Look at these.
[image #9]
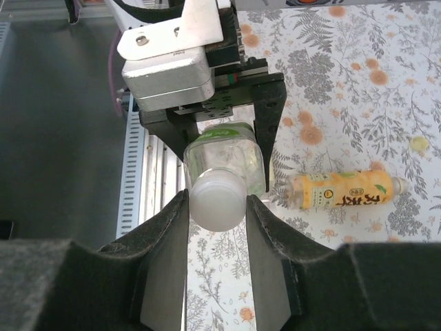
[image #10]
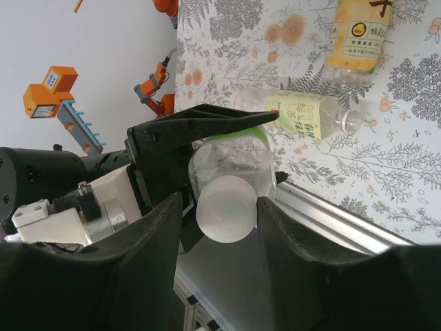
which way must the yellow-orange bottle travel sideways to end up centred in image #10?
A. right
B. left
B
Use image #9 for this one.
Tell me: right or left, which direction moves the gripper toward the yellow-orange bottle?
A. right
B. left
A
